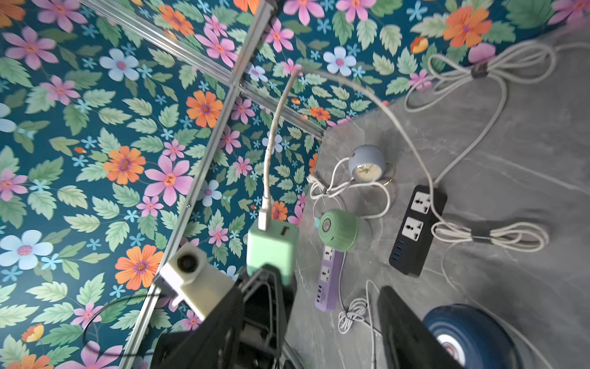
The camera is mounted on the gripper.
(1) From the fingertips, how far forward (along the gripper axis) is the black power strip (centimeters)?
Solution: 23.9
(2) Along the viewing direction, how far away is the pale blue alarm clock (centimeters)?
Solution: 46.8
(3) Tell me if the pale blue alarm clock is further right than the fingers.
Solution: Yes.
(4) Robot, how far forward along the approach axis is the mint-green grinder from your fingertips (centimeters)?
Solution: 28.9
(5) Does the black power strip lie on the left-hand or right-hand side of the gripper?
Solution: right
